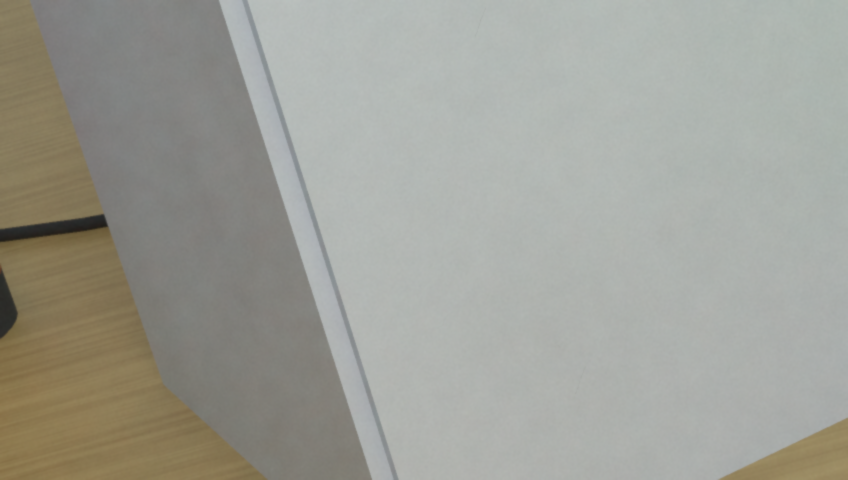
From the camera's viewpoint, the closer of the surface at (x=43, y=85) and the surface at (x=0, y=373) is the surface at (x=0, y=373).
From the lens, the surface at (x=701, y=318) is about 19 inches away.
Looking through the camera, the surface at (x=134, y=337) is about 26 inches away.
